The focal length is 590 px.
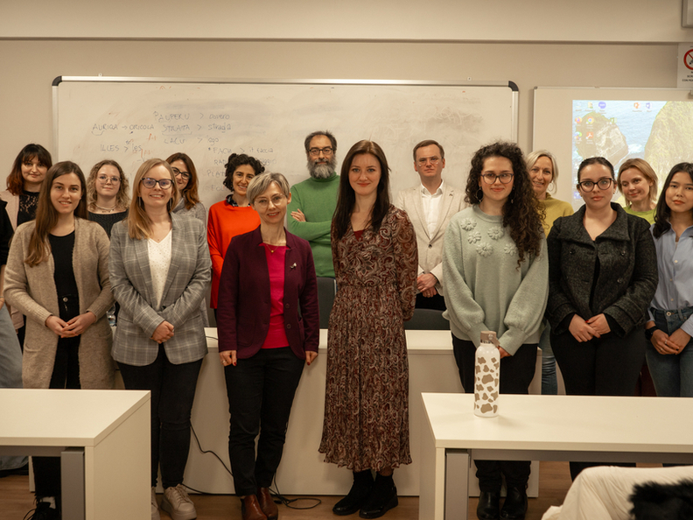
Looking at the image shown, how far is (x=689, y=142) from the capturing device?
4.06 metres

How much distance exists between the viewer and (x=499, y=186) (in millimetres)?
2296

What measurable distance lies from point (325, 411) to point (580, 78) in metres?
3.04

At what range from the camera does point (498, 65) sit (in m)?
4.10

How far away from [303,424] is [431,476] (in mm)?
1180

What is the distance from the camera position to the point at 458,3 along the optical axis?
4.04m

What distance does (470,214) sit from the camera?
2.40m

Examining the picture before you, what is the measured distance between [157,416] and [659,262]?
2244 mm

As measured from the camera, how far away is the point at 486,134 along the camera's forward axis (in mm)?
4124

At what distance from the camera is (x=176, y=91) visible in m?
4.14

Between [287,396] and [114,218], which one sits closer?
[287,396]

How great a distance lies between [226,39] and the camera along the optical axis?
413 centimetres

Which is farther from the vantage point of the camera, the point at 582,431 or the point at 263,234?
the point at 263,234

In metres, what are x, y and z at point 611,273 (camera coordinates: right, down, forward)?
(1.05, 0.05, 2.30)

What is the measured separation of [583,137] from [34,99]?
12.8 ft

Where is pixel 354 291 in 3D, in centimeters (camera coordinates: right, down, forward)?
(4, 13, 242)

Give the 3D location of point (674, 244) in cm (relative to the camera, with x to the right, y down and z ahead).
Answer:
(141, -7, 248)

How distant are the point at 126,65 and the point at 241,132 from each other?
0.95m

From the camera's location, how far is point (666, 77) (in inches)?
160

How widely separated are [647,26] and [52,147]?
425 centimetres

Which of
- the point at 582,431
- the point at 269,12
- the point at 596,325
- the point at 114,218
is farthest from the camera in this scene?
the point at 269,12

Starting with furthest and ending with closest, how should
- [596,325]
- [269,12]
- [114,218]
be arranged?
[269,12] → [114,218] → [596,325]

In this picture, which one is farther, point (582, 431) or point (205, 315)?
point (205, 315)
